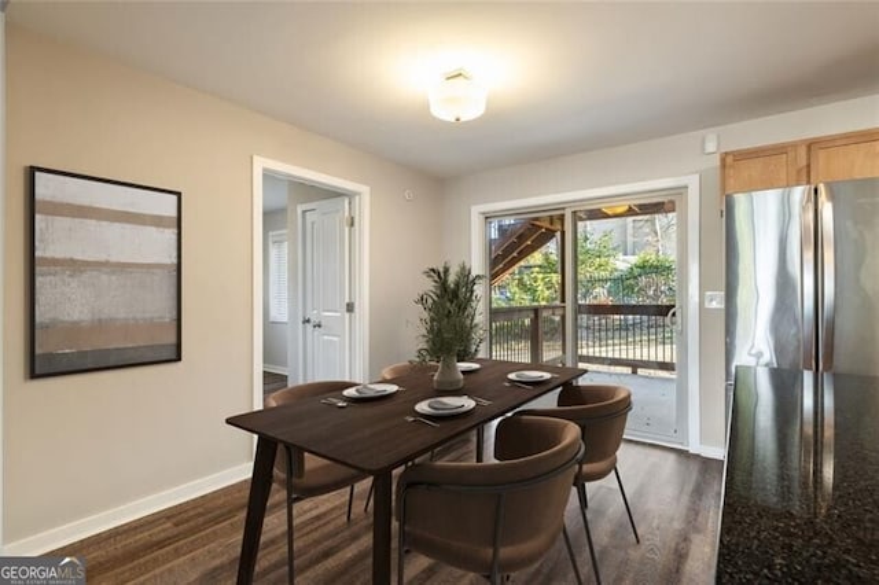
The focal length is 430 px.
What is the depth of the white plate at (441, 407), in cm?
168.2
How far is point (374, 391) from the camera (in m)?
1.957
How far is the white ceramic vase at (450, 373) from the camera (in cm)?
205.1
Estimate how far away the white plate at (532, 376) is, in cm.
221.1
